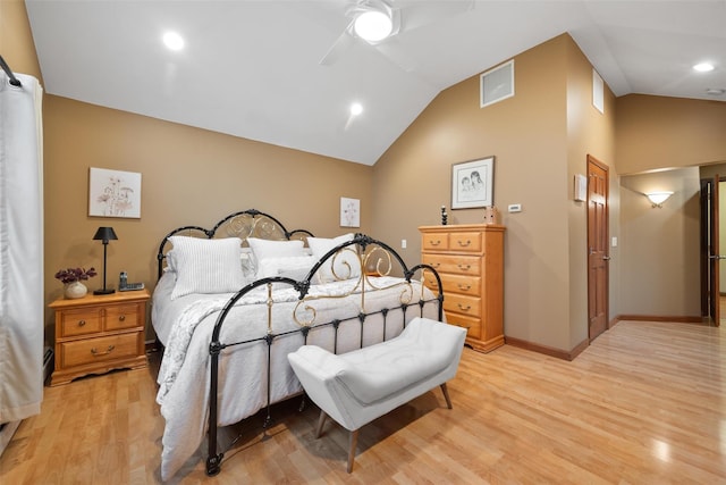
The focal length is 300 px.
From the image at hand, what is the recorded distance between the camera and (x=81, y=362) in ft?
7.90

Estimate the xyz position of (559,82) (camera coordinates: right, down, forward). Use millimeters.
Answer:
(1914, -1556, 2926)

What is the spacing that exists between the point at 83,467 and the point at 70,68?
121 inches

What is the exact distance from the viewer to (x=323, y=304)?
195 centimetres

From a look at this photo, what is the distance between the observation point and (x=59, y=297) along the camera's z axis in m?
2.75

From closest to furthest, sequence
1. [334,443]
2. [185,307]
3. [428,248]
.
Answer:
[334,443] < [185,307] < [428,248]

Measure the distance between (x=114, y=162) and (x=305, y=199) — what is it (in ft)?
6.94

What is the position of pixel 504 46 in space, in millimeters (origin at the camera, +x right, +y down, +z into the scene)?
(1462, -2031, 3113)

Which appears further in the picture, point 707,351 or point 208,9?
point 707,351

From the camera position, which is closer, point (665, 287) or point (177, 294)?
point (177, 294)

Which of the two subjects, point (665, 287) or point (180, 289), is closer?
point (180, 289)

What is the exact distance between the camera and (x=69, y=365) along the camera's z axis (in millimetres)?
2365

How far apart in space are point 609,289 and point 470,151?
8.70 feet

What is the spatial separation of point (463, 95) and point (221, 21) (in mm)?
2738

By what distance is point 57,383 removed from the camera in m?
2.31

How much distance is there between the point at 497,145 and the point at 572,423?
2.70 m

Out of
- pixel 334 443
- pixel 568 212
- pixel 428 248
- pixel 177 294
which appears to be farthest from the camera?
pixel 428 248

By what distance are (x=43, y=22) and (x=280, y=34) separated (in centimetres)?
177

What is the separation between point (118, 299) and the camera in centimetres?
252

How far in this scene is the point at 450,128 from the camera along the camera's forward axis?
154 inches

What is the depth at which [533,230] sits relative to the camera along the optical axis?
311 centimetres

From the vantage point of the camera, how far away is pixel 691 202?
161 inches

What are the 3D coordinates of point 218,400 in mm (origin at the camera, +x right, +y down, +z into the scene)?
(-723, 788, 1503)
